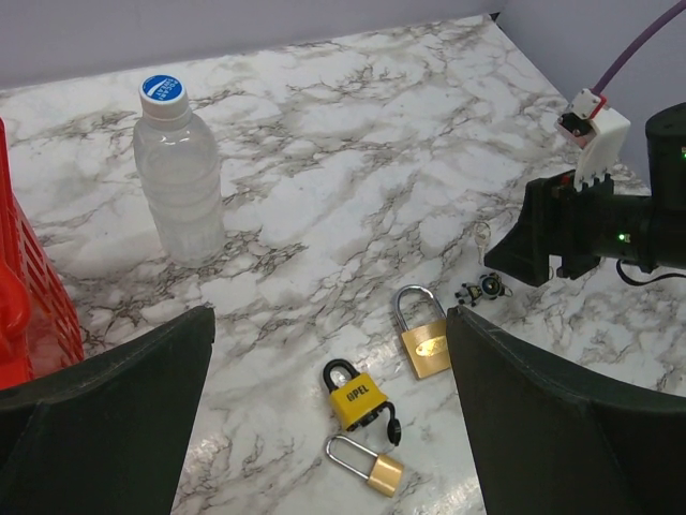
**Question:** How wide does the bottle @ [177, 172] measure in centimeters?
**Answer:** approximately 6.2 centimetres

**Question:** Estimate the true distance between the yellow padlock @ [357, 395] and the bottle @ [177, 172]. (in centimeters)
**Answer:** approximately 24.7 centimetres

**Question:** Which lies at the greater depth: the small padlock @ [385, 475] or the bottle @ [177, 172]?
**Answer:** the small padlock

